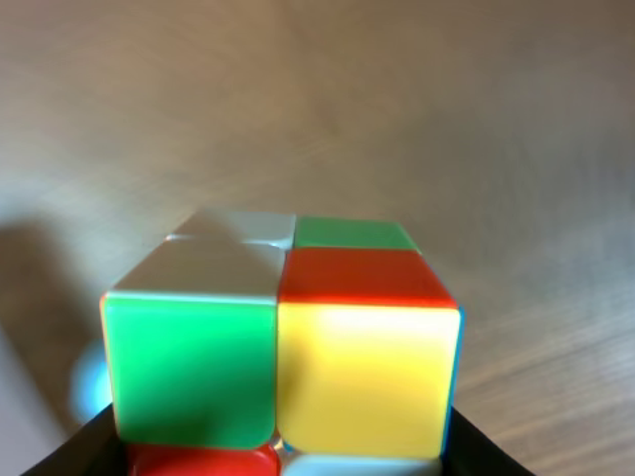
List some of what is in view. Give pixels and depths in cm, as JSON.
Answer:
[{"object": "coloured cube", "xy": [285, 344], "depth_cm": 6.1}]

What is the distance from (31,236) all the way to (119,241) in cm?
4.8

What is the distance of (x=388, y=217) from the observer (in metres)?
0.20

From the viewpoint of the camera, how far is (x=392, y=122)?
0.628 ft

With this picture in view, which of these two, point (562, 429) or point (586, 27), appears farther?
point (562, 429)

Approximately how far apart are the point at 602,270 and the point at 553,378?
0.05 meters

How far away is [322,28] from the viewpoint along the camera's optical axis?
18.7 cm

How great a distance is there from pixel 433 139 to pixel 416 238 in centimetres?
4.4

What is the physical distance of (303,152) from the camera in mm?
195

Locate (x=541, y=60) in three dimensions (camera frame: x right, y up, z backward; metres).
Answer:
(0.093, 0.074, -0.185)

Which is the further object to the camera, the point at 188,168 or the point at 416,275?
the point at 188,168

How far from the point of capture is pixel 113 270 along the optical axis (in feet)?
0.68

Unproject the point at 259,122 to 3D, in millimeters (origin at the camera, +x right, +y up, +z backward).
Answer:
(-26, 53, -194)

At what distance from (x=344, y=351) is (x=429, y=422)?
1.7 centimetres

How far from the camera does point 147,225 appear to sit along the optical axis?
20.4cm

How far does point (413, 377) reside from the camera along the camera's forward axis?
62 millimetres

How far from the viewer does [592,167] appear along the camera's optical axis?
0.19m

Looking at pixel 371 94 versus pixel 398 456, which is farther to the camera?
pixel 371 94
